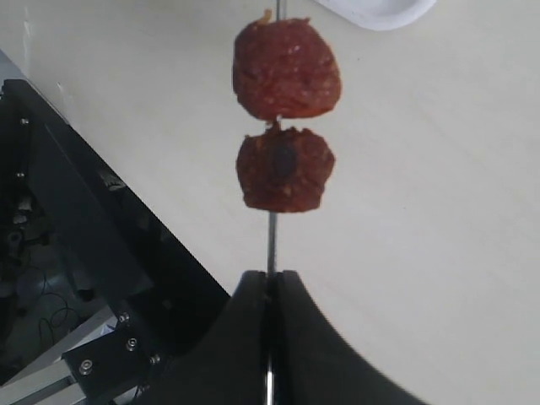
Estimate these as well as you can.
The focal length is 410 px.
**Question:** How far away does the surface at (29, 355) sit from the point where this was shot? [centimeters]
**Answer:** around 258.1 cm

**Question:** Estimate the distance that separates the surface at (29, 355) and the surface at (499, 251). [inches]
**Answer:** around 119.5 in

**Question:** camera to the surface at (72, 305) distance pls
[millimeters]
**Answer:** around 2315 mm

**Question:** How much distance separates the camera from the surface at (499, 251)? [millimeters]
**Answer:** around 198 mm

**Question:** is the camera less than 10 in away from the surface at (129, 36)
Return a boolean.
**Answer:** false

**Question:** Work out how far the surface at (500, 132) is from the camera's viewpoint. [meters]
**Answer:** around 0.190 m

